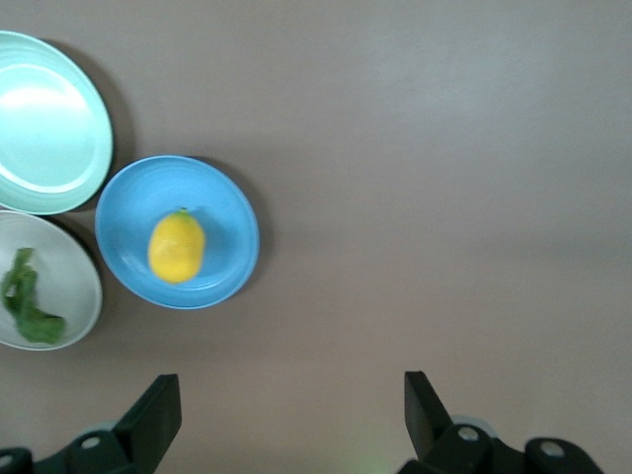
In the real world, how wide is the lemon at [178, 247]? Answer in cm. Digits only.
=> 6.0
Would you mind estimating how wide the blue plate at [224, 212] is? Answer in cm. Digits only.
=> 20.2
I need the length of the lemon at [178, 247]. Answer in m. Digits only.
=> 0.085
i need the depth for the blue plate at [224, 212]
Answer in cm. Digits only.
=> 47.0
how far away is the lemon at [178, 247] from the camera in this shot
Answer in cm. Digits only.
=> 43.1
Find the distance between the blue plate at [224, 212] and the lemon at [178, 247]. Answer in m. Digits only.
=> 0.071
